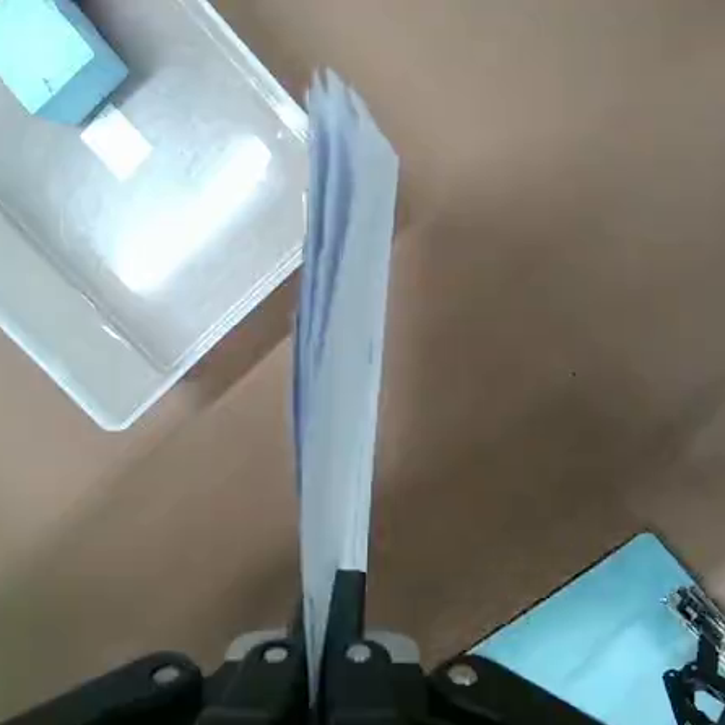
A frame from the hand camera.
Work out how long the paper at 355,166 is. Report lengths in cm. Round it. 12 cm.
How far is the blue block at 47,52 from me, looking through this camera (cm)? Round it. 41 cm.
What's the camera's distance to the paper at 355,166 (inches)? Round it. 6 in.
